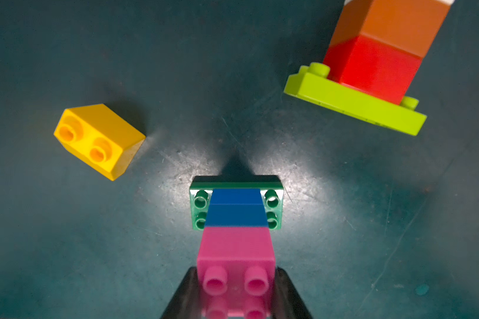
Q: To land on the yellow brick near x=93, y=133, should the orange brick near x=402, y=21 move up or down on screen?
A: Down
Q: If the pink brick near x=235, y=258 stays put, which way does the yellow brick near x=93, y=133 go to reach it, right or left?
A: Right
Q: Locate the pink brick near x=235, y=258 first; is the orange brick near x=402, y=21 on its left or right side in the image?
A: Right
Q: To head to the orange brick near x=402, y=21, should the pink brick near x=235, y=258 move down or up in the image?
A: Up
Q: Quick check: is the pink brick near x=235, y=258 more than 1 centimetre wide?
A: Yes
